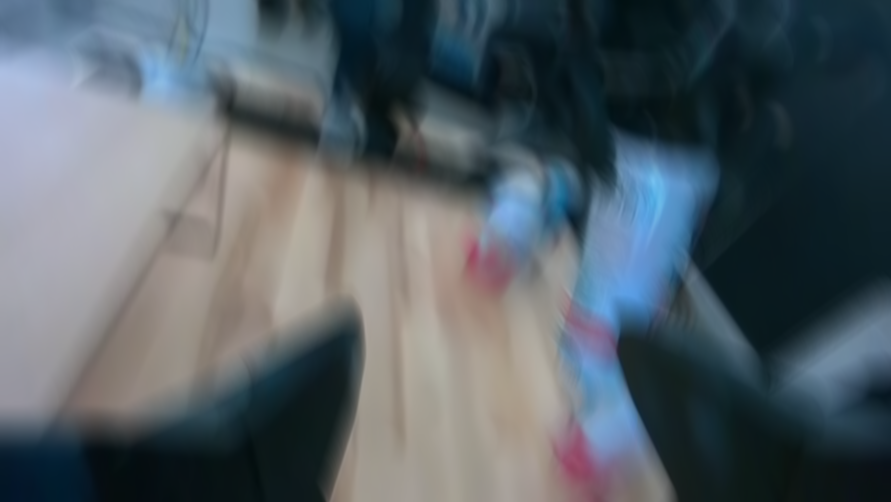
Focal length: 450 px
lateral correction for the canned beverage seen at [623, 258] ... right
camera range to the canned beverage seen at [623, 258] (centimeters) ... 26
